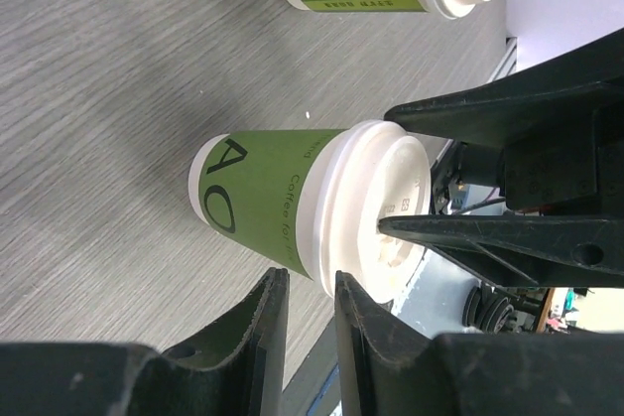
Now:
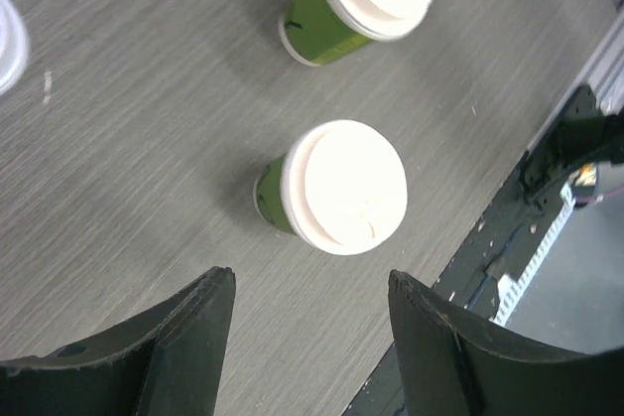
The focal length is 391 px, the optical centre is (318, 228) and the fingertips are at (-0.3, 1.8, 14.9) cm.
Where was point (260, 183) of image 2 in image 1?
[214, 168]
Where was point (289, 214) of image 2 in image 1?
[317, 250]
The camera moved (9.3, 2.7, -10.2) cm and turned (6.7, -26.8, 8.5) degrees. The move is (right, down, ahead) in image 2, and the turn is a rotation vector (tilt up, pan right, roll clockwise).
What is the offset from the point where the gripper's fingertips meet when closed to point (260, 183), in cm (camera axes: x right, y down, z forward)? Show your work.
In image 1: (214, 168)
Lens distortion: small
Corrected for the turn = (214, 168) rotated by (-6.7, 26.8, -8.5) degrees = (396, 217)
Parallax in x = 396 - 260 = 136 px
Pixels from centre = 396 - 318 = 78 px
Depth = (focal length × move right - pixels from centre × move ahead) / parallax = (391 × 9.3 - 78 × (-10.2)) / 136 = (3636.3 - (-795.6)) / 136 = 4431.9 / 136 = 32.6 cm
Right of the camera = (x - centre x) × depth / focal length = (260 - 318) × 32.6 / 391 = -4.8 cm
Down from the camera = (y - centre y) × depth / focal length = (183 - 228) × 32.6 / 391 = -3.8 cm
Offset = (right, down, depth) - fingertips = (-4.8, -3.8, 32.6) - (-0.3, 1.8, 14.9) = (-4.5, -5.6, 17.7) cm
Between the fingers? no
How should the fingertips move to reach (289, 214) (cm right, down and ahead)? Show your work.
In image 1: (317, 250)
Lens distortion: small
Corrected for the turn = (317, 250) rotated by (-6.7, 26.8, -8.5) degrees = (523, 288)
Parallax in x = 523 - 289 = 234 px
Pixels from centre = 523 - 318 = 205 px
Depth = (focal length × move right - pixels from centre × move ahead) / parallax = (391 × 9.3 - 205 × (-10.2)) / 234 = (3636.3 - (-2091)) / 234 = 5727.3 / 234 = 24.5 cm
Right of the camera = (x - centre x) × depth / focal length = (289 - 318) × 24.5 / 391 = -1.8 cm
Down from the camera = (y - centre y) × depth / focal length = (214 - 228) × 24.5 / 391 = -0.9 cm
Offset = (right, down, depth) - fingertips = (-1.8, -0.9, 24.5) - (-0.3, 1.8, 14.9) = (-1.5, -2.7, 9.6) cm
Between the fingers? no
